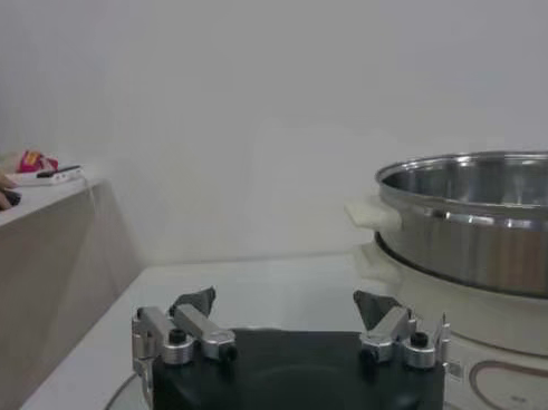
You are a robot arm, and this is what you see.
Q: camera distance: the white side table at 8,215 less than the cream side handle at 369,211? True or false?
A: false
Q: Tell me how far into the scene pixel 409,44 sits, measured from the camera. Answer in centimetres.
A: 64.5
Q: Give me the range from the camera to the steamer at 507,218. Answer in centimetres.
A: 28.2
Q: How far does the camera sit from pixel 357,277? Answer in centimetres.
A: 65.0
